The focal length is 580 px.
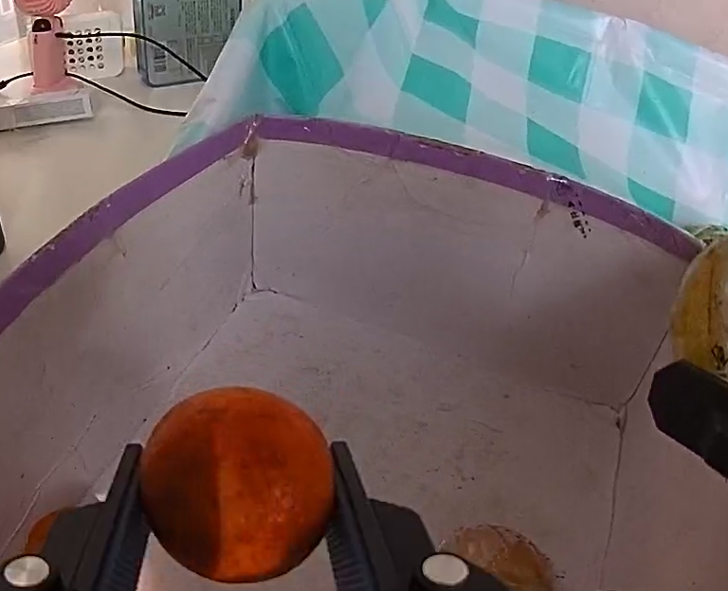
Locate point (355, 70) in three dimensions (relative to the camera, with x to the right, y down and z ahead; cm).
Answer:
(-0.1, -15.1, 37.6)

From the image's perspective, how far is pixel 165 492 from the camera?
93 millimetres

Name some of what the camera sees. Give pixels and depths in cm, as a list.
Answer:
- pink fan (48, 18): 55.2 cm
- blue box (186, 32): 61.4 cm

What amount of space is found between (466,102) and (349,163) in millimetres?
205

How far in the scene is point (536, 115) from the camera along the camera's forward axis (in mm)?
494

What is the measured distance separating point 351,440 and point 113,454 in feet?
0.386

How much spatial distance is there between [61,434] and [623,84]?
55.2 cm

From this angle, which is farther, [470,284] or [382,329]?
[382,329]

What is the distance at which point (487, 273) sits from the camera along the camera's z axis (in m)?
0.312

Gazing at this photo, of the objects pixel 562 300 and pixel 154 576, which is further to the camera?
pixel 562 300

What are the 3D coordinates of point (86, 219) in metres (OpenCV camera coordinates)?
(-0.108, -0.031, 0.210)

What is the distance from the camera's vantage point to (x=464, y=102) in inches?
17.98

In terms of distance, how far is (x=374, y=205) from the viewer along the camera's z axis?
12.18 inches

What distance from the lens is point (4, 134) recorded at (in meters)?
0.502

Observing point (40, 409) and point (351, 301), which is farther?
point (351, 301)

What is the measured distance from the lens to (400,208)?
307 mm

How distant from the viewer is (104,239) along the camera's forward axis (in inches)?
8.68

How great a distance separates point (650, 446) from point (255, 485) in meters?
0.235
